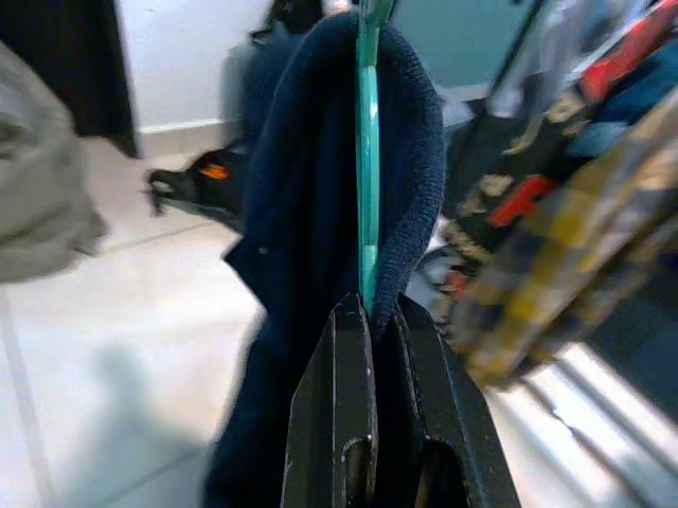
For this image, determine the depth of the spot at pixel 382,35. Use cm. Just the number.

10.6

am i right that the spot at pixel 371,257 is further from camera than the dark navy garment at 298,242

No.

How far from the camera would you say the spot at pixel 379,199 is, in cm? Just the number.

10.5

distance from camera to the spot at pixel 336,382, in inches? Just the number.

2.7

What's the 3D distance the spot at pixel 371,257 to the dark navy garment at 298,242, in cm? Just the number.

5.5

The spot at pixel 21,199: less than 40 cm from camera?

No.

